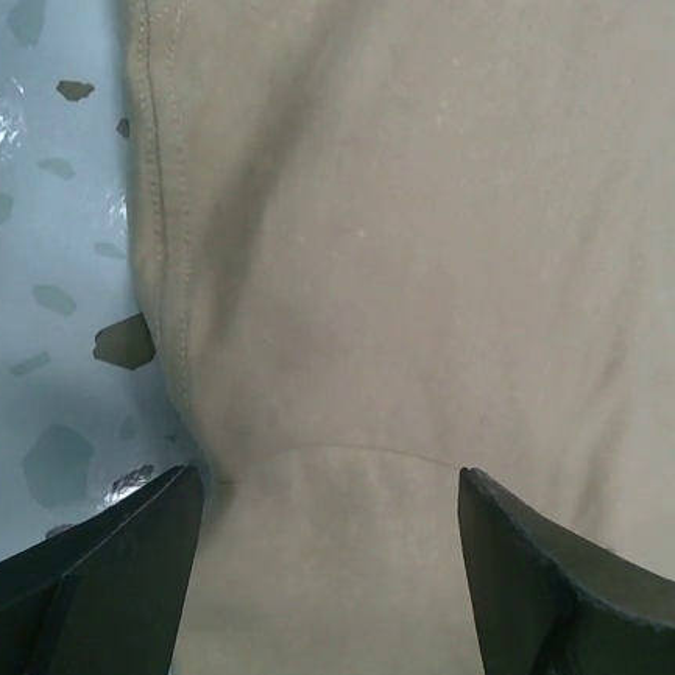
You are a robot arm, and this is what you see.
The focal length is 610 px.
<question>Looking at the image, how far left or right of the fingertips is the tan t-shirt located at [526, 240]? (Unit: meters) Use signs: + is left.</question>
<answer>-0.076</answer>
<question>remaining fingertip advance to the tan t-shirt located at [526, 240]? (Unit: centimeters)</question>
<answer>12.4</answer>
